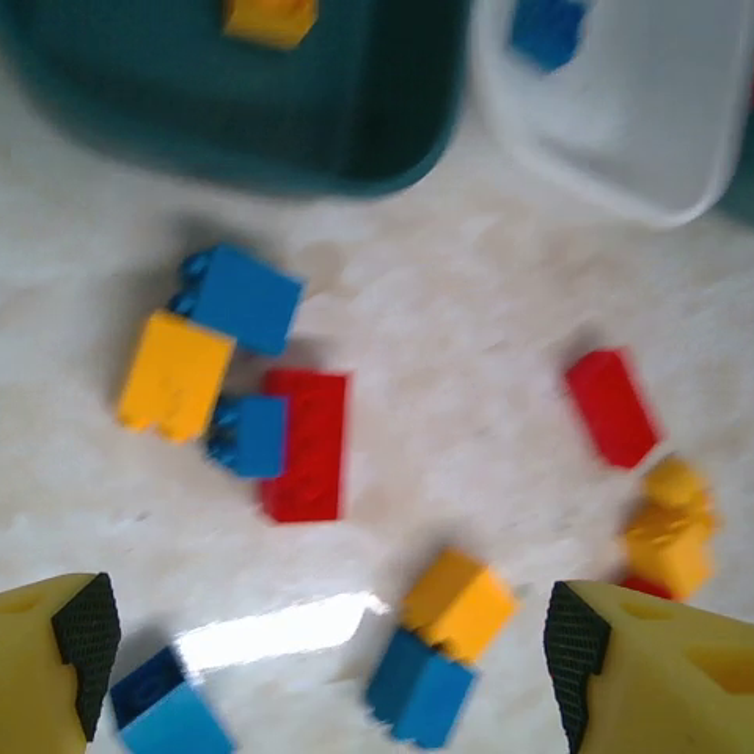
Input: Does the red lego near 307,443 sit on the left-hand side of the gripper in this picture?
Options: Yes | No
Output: Yes
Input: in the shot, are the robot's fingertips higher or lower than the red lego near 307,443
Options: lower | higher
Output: lower
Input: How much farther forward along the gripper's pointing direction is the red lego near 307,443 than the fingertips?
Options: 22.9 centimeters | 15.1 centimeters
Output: 15.1 centimeters
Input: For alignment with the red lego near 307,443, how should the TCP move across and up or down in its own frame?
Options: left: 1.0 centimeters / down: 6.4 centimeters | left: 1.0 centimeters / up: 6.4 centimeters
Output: left: 1.0 centimeters / down: 6.4 centimeters
